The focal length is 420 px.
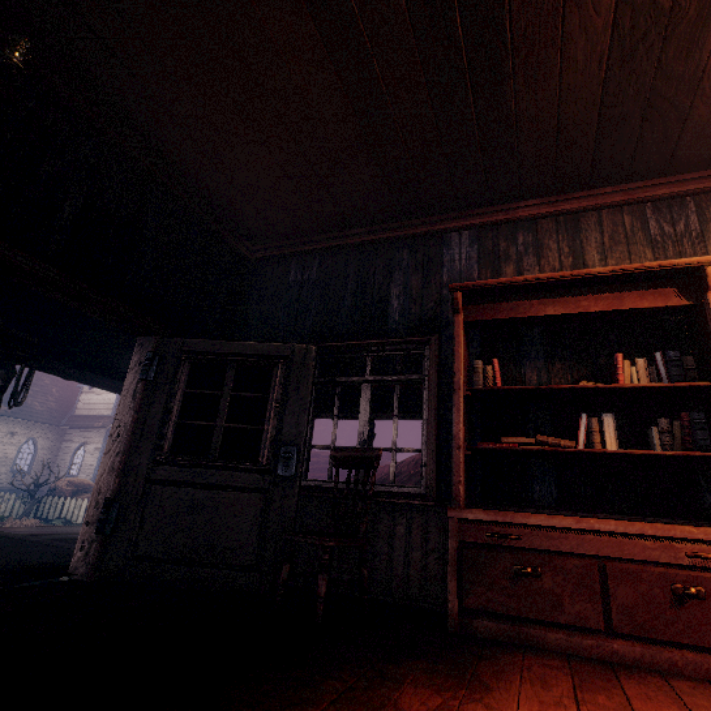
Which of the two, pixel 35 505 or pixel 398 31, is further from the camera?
pixel 35 505

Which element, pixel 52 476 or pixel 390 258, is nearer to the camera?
pixel 390 258

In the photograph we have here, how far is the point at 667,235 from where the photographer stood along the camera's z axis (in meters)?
3.81

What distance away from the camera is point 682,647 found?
8.12ft

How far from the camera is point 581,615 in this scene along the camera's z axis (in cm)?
268

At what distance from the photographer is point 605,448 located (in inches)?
127

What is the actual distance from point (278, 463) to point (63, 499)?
18.6 metres

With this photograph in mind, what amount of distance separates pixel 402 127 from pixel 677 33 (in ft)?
6.68

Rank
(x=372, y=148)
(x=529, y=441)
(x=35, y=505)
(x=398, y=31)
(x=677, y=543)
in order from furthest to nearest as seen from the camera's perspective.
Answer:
1. (x=35, y=505)
2. (x=372, y=148)
3. (x=529, y=441)
4. (x=398, y=31)
5. (x=677, y=543)

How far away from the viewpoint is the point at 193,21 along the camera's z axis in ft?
9.84

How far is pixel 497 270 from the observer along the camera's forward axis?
4352 mm

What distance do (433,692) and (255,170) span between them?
448 cm

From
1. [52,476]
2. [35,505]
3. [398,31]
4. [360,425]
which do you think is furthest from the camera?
[52,476]

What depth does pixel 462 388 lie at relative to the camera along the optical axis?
11.5 ft

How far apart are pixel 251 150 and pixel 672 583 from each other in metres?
4.81

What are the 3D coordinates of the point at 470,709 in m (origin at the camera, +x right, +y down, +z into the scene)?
(0.49, 1.49, 1.82)

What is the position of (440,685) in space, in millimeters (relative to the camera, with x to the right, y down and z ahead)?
(408, 1561, 2032)

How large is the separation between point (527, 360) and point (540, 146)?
198 centimetres

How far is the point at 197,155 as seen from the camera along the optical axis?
4.26 metres

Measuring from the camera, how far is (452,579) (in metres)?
3.01

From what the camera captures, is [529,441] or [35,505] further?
[35,505]

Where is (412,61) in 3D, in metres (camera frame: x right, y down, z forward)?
(0.45, -2.26, 3.11)

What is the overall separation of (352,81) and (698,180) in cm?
337
